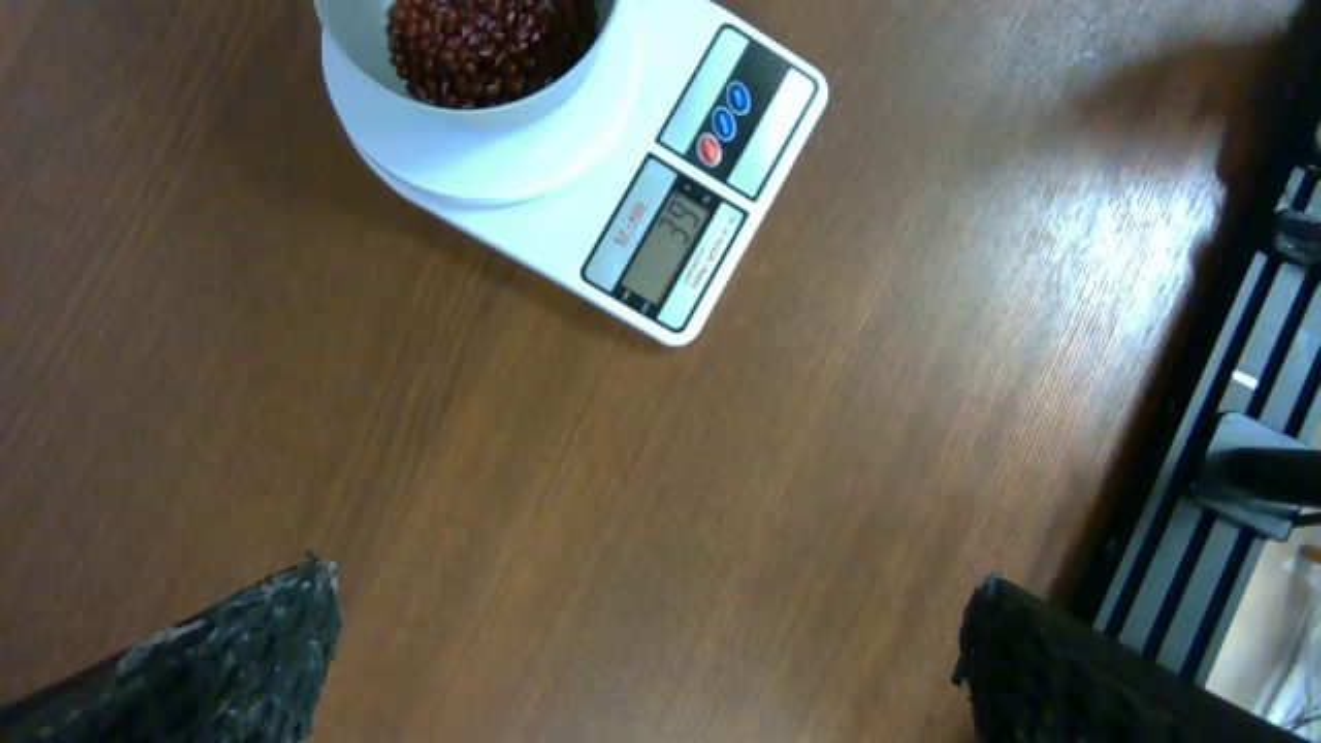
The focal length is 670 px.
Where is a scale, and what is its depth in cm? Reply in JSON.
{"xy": [616, 192], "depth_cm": 31.4}
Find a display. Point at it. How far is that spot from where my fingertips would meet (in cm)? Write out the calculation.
Where the fingertips would meet: pixel (654, 610), depth: about 9.5 cm
Display: pixel (675, 230), depth: about 31.8 cm
Ahead = object depth - fingertip depth = 31.8 - 9.5 = 22.3 cm
Right of the fingertips: about 0.8 cm
Down from the fingertips: about -10.1 cm
Straight-line distance = sqrt(ahead^2 + right^2 + down^2) = sqrt(22.3^2 + 0.8^2 + (-10.1)^2) = 24.5 cm
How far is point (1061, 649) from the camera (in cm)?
7.7
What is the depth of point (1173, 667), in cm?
31.6
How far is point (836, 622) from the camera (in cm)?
32.8
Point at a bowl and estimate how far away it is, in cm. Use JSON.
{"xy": [360, 29], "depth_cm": 27.2}
